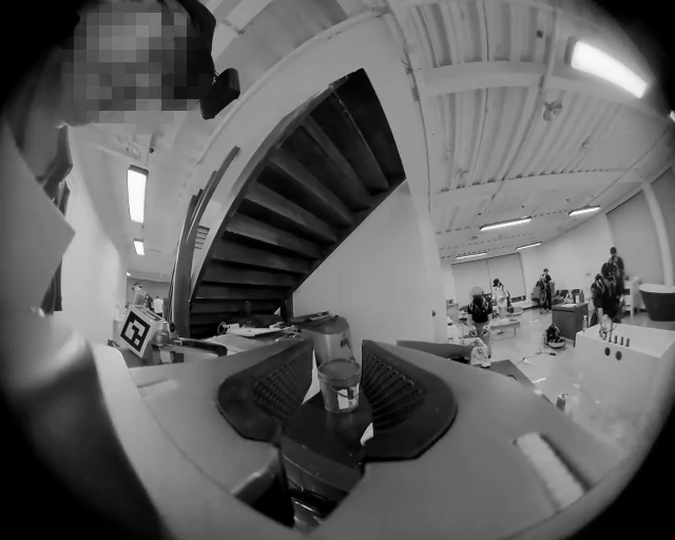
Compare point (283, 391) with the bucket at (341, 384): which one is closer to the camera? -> point (283, 391)
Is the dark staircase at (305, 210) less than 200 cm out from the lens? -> yes
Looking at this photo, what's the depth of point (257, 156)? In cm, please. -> 77.7
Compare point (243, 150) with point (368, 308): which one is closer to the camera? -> point (243, 150)
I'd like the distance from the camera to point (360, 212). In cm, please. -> 174.9
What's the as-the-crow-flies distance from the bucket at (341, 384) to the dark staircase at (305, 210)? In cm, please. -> 128.9
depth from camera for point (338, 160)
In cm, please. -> 105.7
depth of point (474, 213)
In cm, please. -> 239.1
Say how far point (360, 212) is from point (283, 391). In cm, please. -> 182.1
